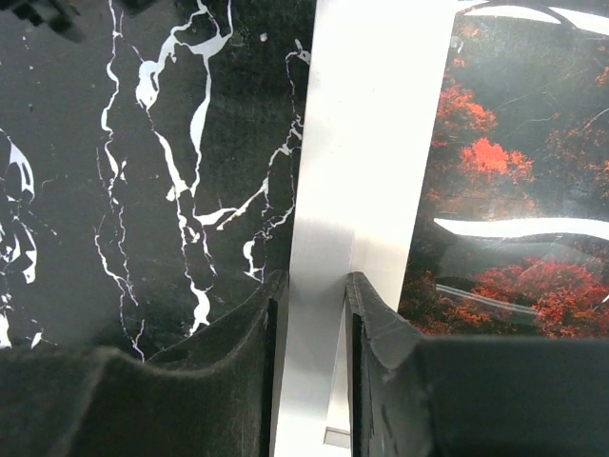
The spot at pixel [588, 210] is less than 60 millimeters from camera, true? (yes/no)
no
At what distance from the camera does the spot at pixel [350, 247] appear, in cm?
14.6 centimeters
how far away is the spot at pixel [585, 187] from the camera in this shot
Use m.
0.130 meters
